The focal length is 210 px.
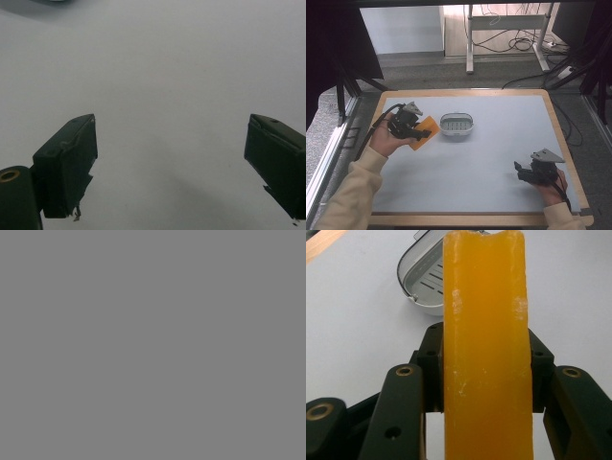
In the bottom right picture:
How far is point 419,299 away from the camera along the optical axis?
236 mm

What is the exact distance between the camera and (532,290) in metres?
0.282

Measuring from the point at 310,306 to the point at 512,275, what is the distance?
1.027 ft

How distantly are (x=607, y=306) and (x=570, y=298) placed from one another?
49mm

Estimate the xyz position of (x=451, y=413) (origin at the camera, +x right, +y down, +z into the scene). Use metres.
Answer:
(-0.003, 0.025, 0.076)

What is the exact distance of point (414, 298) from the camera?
0.235 m

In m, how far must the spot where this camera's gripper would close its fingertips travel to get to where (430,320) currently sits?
0.177

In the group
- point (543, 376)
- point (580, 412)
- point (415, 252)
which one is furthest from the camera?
point (415, 252)

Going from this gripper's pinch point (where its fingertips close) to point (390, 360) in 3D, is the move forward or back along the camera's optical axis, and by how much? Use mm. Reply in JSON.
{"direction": "forward", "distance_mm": 154}

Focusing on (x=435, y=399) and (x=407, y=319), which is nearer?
(x=435, y=399)

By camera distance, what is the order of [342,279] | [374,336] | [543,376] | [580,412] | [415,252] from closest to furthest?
[580,412]
[543,376]
[415,252]
[374,336]
[342,279]

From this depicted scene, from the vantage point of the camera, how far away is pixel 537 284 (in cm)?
28.5

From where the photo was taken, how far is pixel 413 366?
79 millimetres

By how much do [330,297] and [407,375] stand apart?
0.285m

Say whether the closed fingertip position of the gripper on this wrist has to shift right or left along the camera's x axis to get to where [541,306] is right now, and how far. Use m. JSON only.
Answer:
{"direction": "right", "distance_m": 0.104}

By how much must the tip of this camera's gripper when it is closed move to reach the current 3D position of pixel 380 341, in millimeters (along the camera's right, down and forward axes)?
(-109, 0, 163)

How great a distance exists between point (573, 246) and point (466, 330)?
31.3 centimetres

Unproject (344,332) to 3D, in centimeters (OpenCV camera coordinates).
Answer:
(-15.2, -1.6, 27.6)

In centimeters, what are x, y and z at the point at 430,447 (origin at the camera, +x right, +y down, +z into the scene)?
(-3.1, 11.3, 22.7)

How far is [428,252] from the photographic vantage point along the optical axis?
0.252 metres

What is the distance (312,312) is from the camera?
0.946ft

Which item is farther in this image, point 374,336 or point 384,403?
point 374,336

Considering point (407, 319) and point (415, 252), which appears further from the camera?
point (407, 319)

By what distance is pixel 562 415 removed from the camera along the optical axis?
0.233 feet

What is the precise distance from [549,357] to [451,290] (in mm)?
46

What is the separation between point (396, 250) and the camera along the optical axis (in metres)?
0.316
